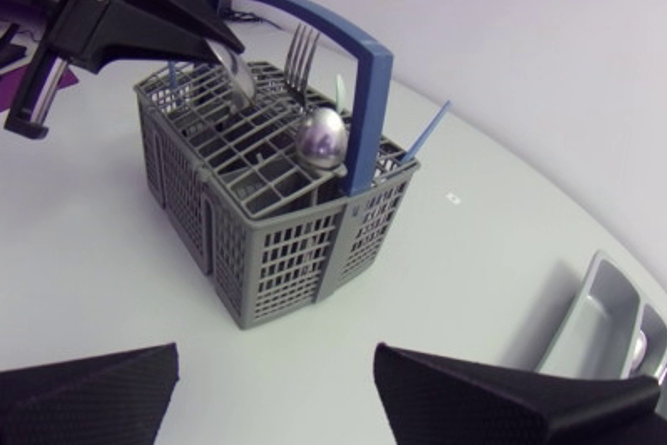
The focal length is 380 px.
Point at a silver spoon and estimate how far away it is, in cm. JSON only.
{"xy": [321, 136], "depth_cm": 19.6}
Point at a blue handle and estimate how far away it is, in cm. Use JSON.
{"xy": [358, 57], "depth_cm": 17.5}
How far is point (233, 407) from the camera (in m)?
0.249
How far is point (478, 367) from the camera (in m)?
0.070
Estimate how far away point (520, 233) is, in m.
0.422
